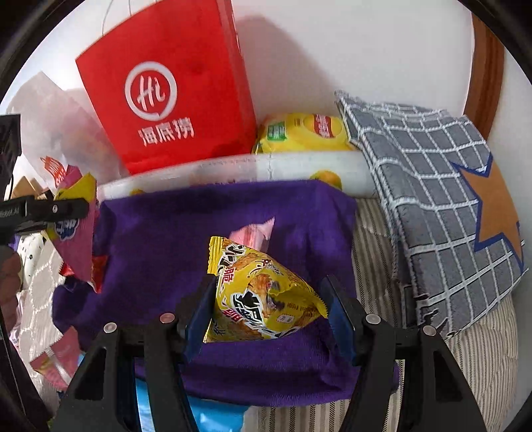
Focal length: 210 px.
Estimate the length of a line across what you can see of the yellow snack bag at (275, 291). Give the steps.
Physical span ~ 5.1 cm
Edge pixels: (216, 289), (316, 293)
Apparent span = sqrt((316 - 216)**2 + (293 - 289)**2) = 100 px
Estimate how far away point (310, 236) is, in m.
0.196
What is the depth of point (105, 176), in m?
0.279
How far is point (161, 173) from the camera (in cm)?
23.5
